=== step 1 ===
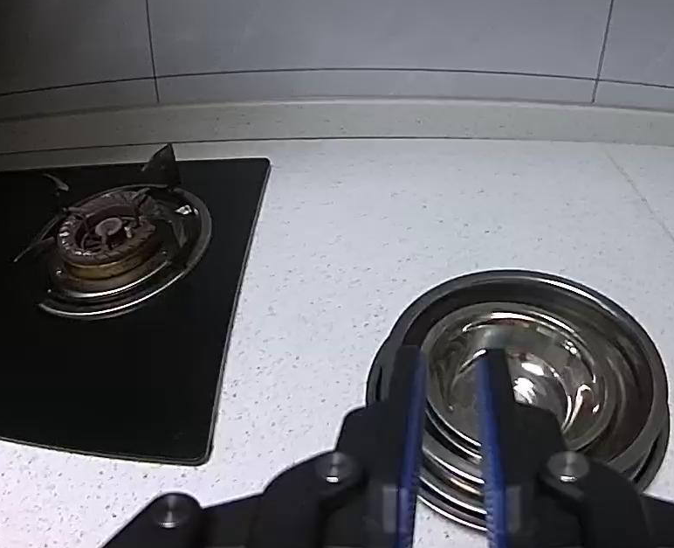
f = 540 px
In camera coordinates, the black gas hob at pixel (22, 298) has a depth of 454 millimeters.
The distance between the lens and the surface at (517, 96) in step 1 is 643 millimeters.
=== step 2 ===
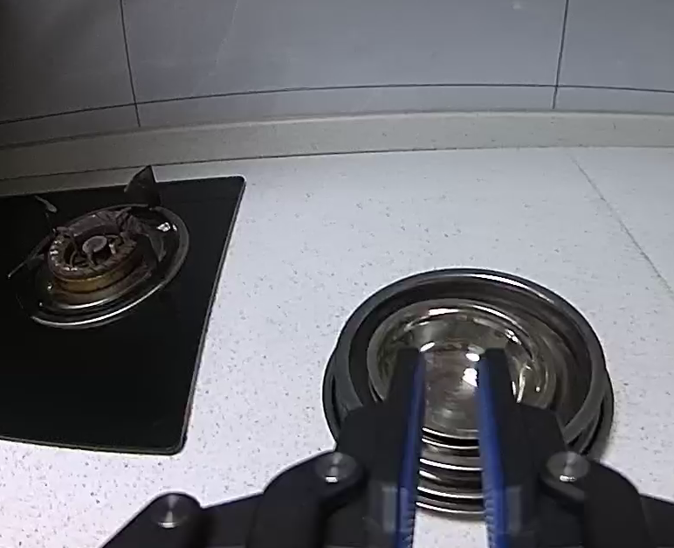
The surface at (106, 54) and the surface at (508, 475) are 738 millimeters apart.
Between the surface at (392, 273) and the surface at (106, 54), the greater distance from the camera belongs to the surface at (106, 54).
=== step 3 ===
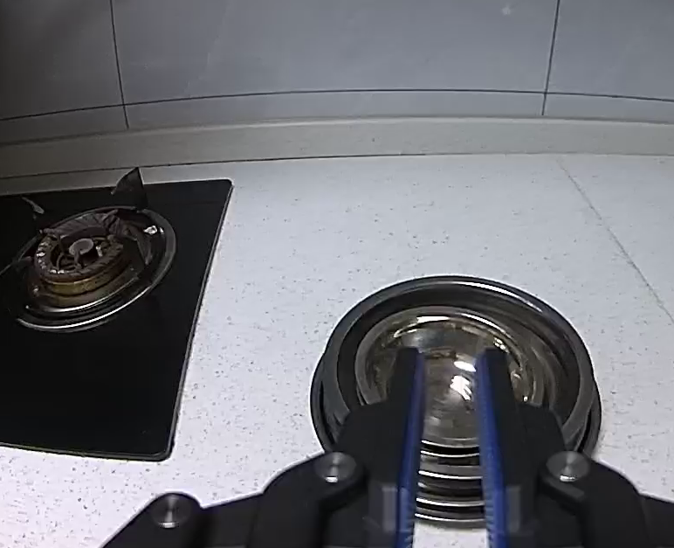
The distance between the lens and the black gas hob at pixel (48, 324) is 457 millimeters.
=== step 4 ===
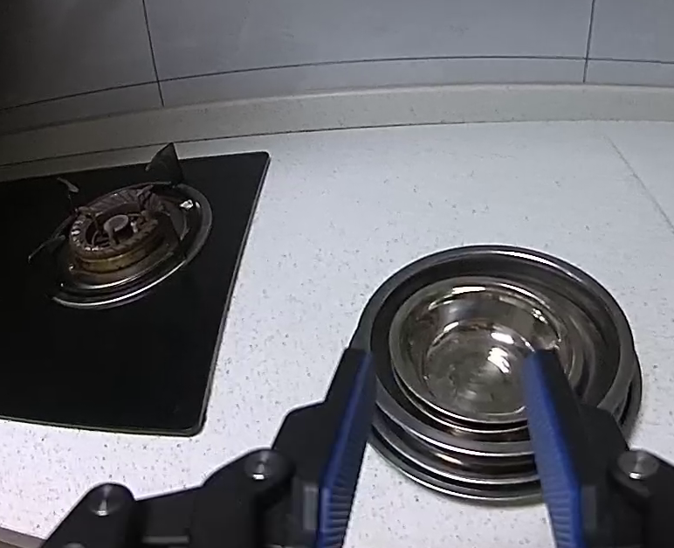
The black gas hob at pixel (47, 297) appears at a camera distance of 491 millimeters.
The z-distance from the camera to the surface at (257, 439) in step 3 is 375 millimeters.
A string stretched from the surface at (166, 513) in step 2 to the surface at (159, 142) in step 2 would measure 707 millimeters.
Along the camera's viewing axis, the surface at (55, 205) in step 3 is 640 millimeters out.
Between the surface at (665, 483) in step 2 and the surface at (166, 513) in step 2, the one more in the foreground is the surface at (166, 513) in step 2.
